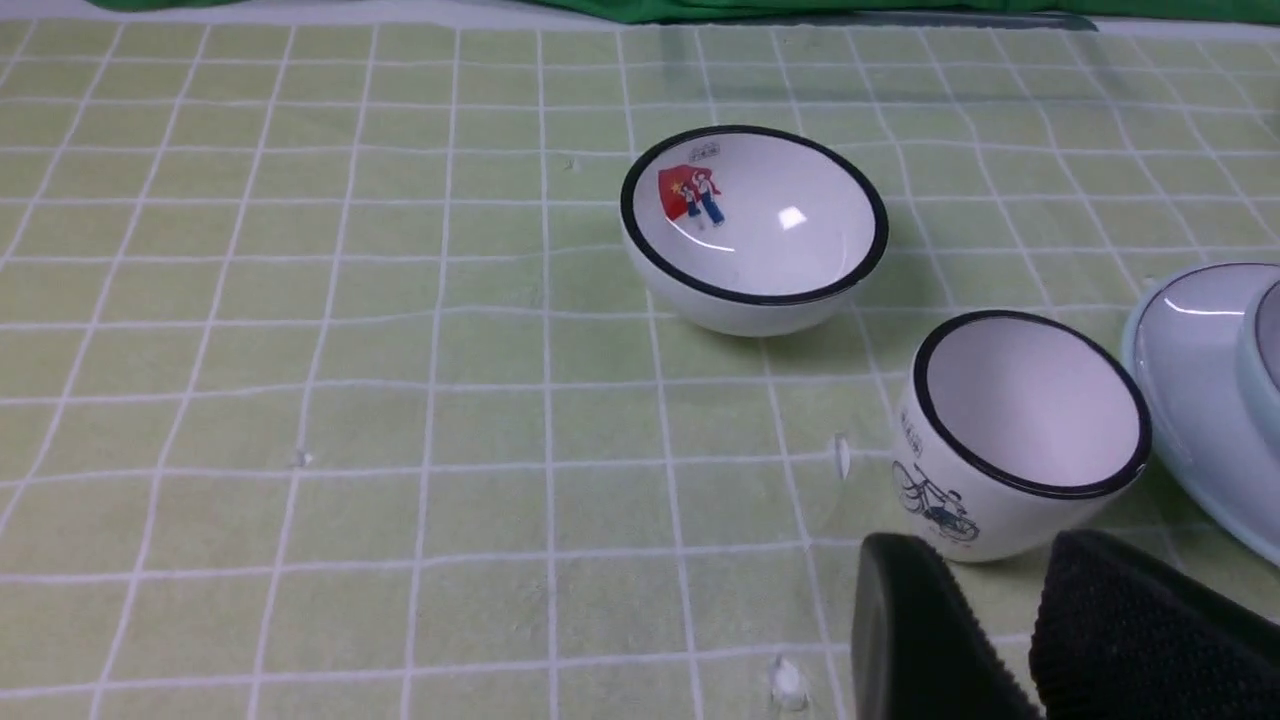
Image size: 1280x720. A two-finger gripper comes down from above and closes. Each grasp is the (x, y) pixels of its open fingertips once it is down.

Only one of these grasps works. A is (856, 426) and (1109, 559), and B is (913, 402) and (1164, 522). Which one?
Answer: A

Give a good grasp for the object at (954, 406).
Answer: [[876, 395], [1107, 537]]

